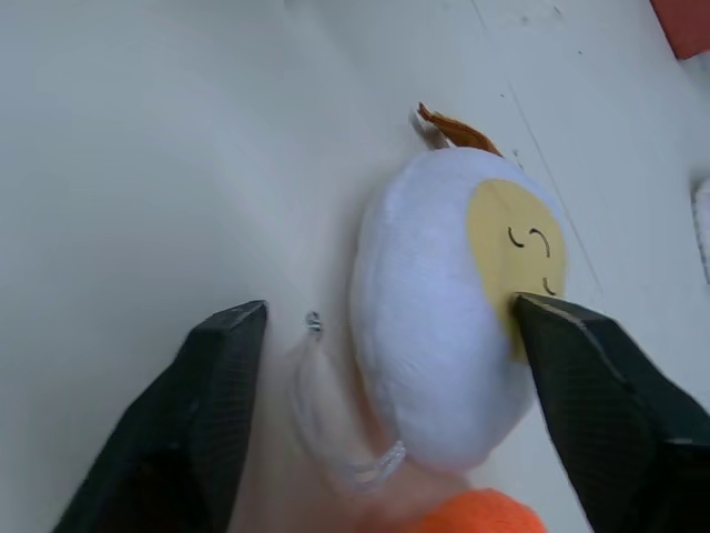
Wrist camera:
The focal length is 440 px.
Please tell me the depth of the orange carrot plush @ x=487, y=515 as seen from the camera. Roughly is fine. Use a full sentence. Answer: Measured from the camera, the orange carrot plush @ x=487, y=515 is 4 in away.
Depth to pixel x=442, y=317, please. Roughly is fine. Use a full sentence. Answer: The range from the camera to pixel x=442, y=317 is 4 in.
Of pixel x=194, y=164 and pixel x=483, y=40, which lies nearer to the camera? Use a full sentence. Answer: Depth-wise, of pixel x=194, y=164 and pixel x=483, y=40, the nearer is pixel x=194, y=164.
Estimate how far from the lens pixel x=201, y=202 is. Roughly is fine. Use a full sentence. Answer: The range from the camera to pixel x=201, y=202 is 4 in.
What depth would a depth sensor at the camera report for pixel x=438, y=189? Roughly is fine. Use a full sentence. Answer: Pixel x=438, y=189 is at a depth of 4 in.
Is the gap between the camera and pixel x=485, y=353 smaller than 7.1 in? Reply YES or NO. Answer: YES
